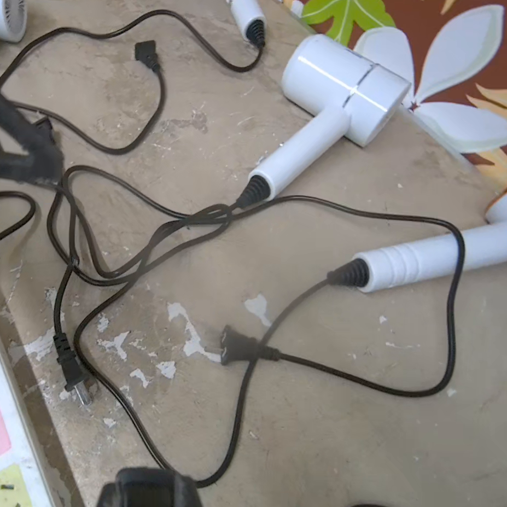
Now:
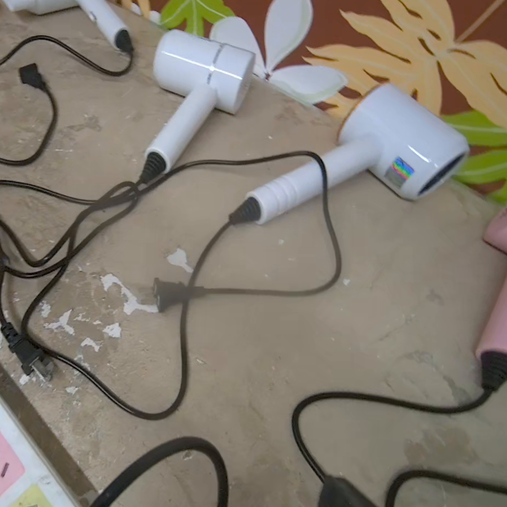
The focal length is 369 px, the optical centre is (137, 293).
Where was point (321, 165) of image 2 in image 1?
[460, 243]
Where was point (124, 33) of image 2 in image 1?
[259, 23]
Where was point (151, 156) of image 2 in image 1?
[255, 179]
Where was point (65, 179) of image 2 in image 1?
[156, 180]
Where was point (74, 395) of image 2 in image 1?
[110, 429]
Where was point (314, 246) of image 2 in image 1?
[422, 336]
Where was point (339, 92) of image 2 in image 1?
[502, 148]
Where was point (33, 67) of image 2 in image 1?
[151, 44]
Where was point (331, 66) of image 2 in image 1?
[503, 115]
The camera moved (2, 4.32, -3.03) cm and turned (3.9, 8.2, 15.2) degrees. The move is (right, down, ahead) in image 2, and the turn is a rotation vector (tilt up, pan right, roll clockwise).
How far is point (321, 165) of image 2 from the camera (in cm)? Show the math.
Match in image 1: (460, 243)
Lens distortion: small, but non-square pixels can throw off triangulation
Estimated depth ≈ 38.2 cm
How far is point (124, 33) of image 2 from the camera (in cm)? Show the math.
Match in image 1: (259, 23)
Lens distortion: small, but non-square pixels can throw off triangulation
Estimated depth ≈ 54.1 cm
